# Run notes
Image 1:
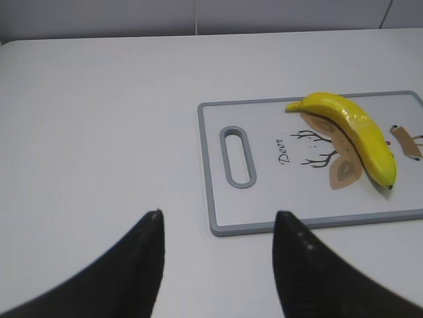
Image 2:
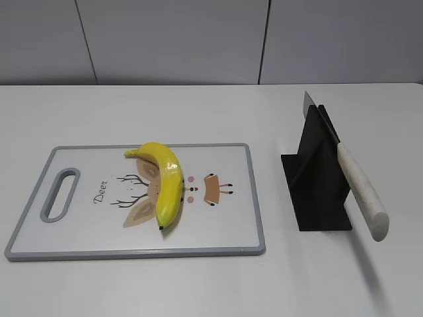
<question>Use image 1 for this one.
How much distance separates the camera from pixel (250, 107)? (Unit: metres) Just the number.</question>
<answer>0.524</answer>
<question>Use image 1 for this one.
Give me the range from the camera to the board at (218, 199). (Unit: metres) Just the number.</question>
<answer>0.409</answer>
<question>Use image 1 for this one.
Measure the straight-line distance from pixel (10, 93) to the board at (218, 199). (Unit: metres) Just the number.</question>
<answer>0.417</answer>
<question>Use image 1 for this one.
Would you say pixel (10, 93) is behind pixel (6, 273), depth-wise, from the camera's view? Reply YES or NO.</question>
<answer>YES</answer>
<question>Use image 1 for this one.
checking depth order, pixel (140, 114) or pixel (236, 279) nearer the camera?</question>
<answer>pixel (236, 279)</answer>
